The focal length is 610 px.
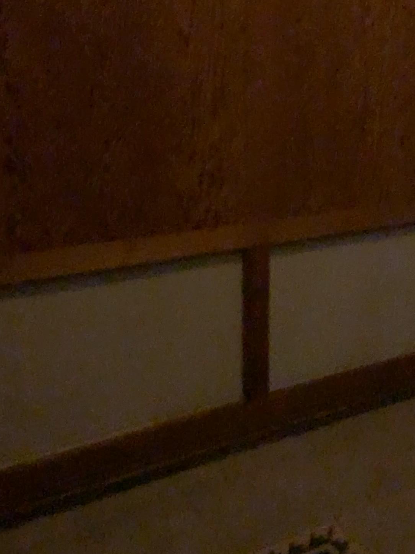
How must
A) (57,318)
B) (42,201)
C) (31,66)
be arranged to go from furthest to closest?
(57,318) → (42,201) → (31,66)

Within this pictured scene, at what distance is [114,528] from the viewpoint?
2.17m

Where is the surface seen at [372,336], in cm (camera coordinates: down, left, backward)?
(28, -78, -290)

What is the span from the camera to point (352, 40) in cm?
238

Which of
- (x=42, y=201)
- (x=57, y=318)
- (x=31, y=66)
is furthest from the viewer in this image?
(x=57, y=318)

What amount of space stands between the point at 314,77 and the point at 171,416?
4.77 feet

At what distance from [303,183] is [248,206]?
0.27m

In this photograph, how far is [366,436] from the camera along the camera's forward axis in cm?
268

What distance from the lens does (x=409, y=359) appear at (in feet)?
9.92

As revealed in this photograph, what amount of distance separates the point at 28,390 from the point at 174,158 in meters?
0.97

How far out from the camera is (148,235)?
7.26ft

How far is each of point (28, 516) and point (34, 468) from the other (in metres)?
0.16

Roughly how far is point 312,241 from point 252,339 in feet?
1.58

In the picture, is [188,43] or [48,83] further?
[188,43]

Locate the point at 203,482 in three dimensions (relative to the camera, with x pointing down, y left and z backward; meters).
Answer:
(0.78, 0.02, -2.39)

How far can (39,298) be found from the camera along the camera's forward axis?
6.94 feet

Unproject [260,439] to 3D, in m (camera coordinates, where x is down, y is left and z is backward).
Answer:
(0.69, -0.23, -2.66)

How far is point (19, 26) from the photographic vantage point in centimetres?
182

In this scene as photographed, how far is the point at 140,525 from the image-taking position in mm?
2173

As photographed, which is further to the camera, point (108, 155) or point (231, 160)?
point (231, 160)

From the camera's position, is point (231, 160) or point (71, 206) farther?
point (231, 160)

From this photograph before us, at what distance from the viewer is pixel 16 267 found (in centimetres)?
203

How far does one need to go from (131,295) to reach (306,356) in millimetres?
894
